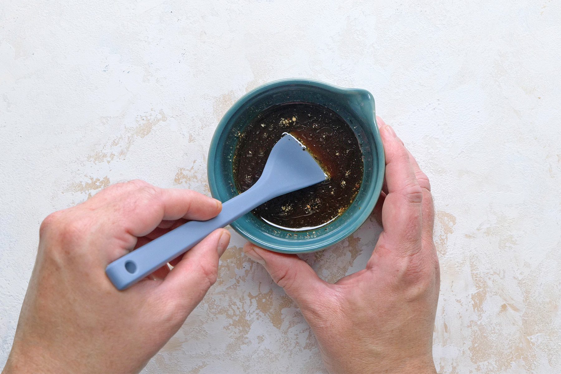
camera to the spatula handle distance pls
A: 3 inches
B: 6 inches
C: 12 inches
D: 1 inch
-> C
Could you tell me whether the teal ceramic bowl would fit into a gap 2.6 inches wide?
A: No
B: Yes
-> A
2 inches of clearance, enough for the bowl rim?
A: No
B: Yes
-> A
